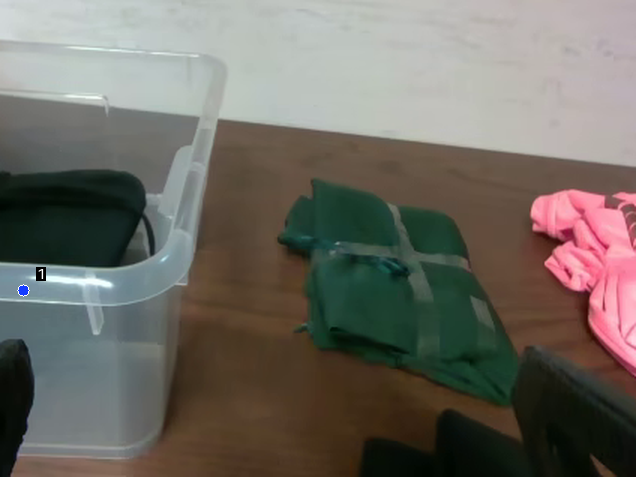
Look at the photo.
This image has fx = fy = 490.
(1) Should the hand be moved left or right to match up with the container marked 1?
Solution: left
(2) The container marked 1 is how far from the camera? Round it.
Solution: ~6 inches
